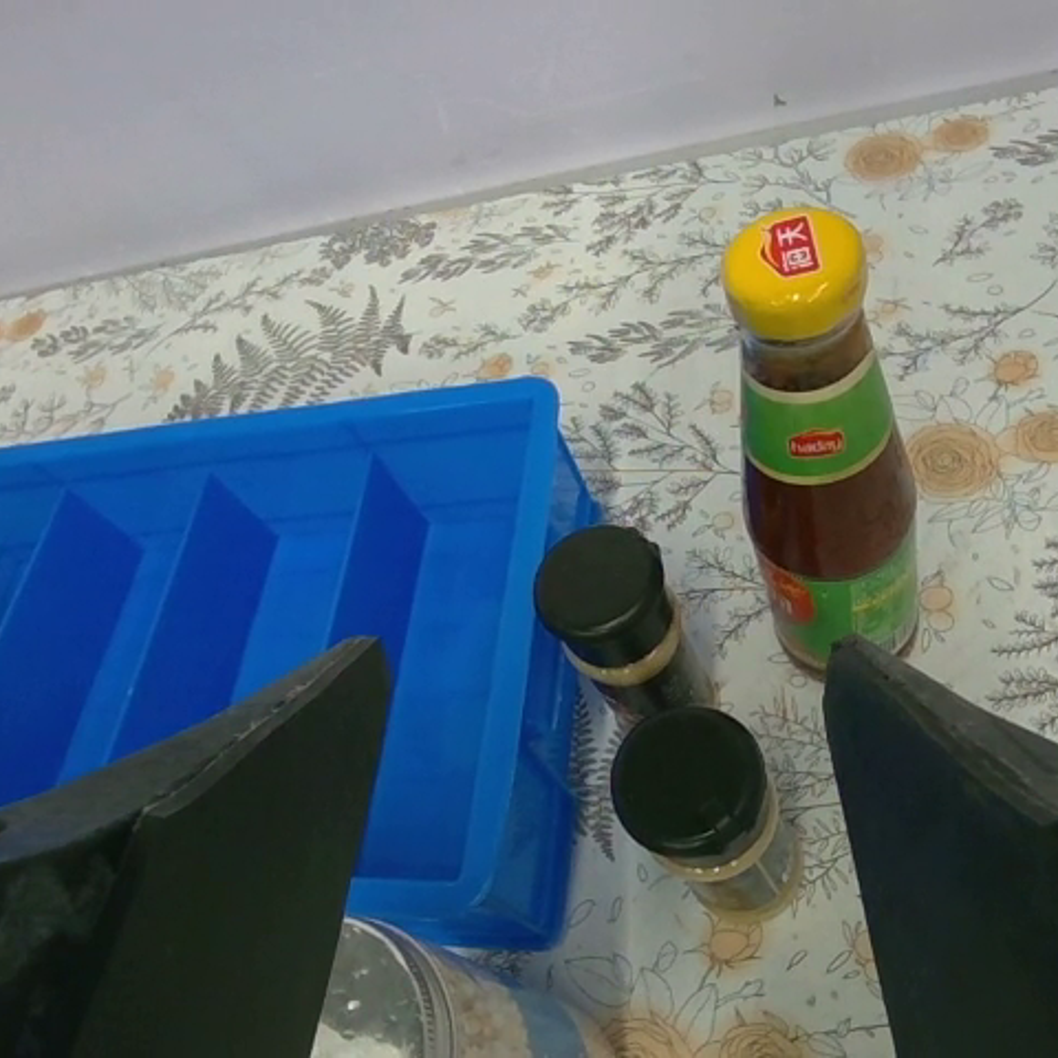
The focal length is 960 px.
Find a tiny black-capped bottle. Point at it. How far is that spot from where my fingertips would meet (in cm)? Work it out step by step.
Where the fingertips would meet: at (601, 657), depth: about 14.9 cm
Tiny black-capped bottle: at (607, 605), depth: about 28.1 cm
Ahead = object depth - fingertip depth = 28.1 - 14.9 = 13.2 cm
Right of the fingertips: about 0.1 cm
Down from the fingertips: about 0.1 cm
Distance = sqrt(ahead^2 + right^2 + down^2) = sqrt(13.2^2 + 0.1^2 + 0.1^2) = 13.2 cm
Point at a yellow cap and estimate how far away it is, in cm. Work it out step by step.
Location: (794, 274)
Edges: (724, 274), (865, 274)
Span in the image = 865 - 724 = 141 px
Real span: about 3.2 cm
Depth = focal length * real span / span in the image = 960 * 3.2 / 141 = 21.8 cm
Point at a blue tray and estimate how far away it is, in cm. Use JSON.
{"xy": [120, 574], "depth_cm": 47.5}
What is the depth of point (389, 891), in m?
0.28
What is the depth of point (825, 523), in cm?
27.3
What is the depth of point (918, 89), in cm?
54.4
